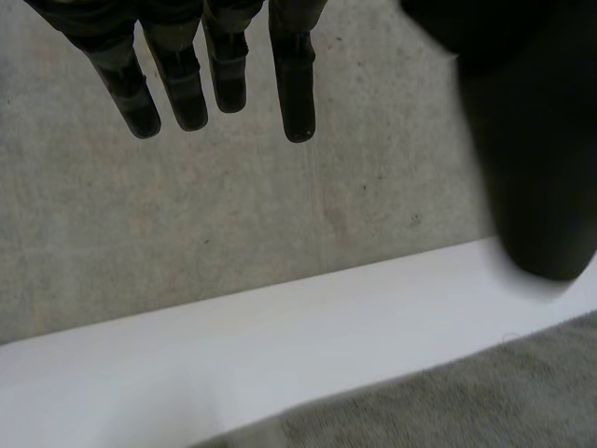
Can you tell me which is farther away, the surface at (253, 293) or the surface at (108, 427)?
the surface at (253, 293)
Depth of the surface at (67, 382) from the viewer?
402 mm
Report the depth value at the surface at (130, 189).
575 mm
